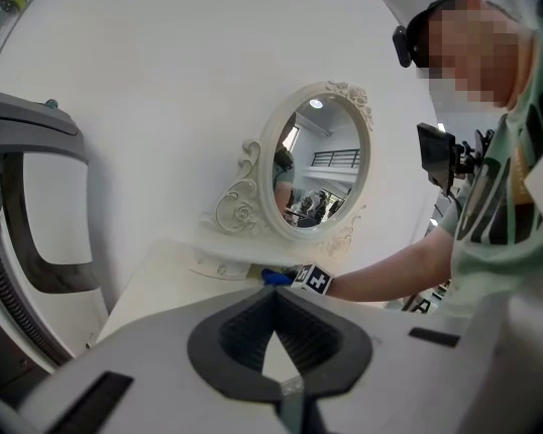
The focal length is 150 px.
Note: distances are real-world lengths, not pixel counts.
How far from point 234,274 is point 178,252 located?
199 mm

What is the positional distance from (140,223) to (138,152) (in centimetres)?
23.5

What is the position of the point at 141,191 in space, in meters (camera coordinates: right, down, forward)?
(-0.424, -0.081, 0.408)

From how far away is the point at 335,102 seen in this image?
1.683ft

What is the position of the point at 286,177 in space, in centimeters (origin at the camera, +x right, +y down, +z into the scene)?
(5.4, -14.7, 54.8)

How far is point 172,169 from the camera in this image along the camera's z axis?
421 mm

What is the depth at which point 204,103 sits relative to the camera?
386 millimetres

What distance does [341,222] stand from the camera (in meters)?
0.67

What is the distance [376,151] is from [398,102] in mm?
409

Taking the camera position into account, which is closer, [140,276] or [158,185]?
[140,276]

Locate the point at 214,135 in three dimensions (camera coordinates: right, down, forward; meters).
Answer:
(-0.181, -0.256, 0.431)

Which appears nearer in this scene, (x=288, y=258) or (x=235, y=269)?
(x=235, y=269)

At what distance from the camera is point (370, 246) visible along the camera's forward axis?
0.83 metres

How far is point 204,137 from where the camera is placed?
1.387ft

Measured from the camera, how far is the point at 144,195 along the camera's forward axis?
41.5 cm

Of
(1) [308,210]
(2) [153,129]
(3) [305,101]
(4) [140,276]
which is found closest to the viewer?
(4) [140,276]

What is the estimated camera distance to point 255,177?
485 millimetres

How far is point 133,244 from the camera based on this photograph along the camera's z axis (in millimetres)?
442

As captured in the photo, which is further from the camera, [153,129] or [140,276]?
[153,129]

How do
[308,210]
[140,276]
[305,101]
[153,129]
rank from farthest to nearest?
1. [308,210]
2. [305,101]
3. [153,129]
4. [140,276]

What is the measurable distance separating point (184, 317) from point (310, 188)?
24.03 inches

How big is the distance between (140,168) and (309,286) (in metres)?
0.60

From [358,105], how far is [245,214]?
0.65 meters
